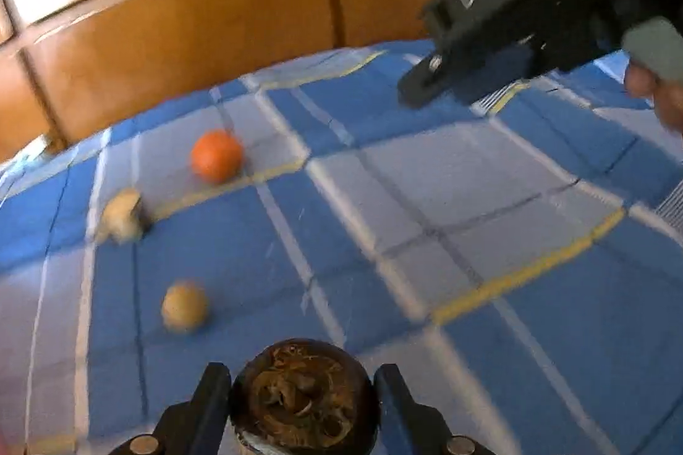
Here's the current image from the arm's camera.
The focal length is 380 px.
If the gripper always grabs whichever remaining object is closest to the camera, would it grab the dark brown wrinkled fruit seen at (305, 412) later than the orange-red fruit seen at (216, 155)?
no
If a horizontal line swept up the image from its bottom edge, which would it touch first, the dark brown wrinkled fruit seen at (305, 412) or the orange-red fruit seen at (216, 155)?
the dark brown wrinkled fruit
If x were measured leftward from the right edge, which of the orange-red fruit seen at (216, 155) and the image centre would have the higher x, the centre or the object?
the object
